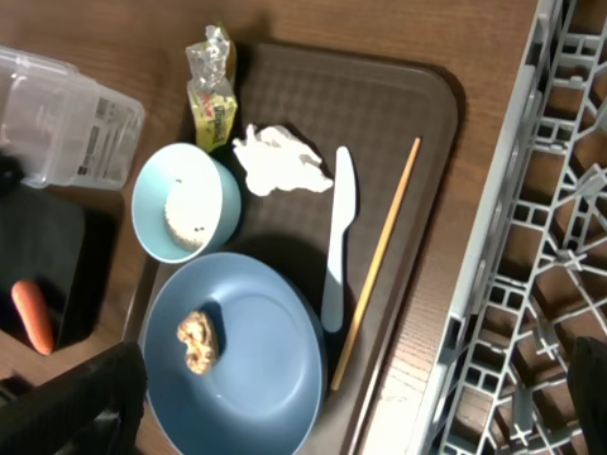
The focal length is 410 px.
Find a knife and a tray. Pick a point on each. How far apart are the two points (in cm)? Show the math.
Knife: at (343, 216), depth ~ 38.0 cm
Tray: at (362, 103), depth ~ 38.7 cm
Gap across the image ~ 10.9 cm
Depth gap = 38.7 - 38.0 = 0.7 cm
Total distance = sqrt(gap across the image**2 + depth gap**2) = sqrt(10.9**2 + 0.7**2) = 10.9 cm
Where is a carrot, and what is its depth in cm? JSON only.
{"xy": [25, 292], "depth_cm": 51.7}
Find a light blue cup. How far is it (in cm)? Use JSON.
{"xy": [180, 162], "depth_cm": 42.8}
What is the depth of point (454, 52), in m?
0.36
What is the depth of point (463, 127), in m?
0.35
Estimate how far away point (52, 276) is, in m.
0.54
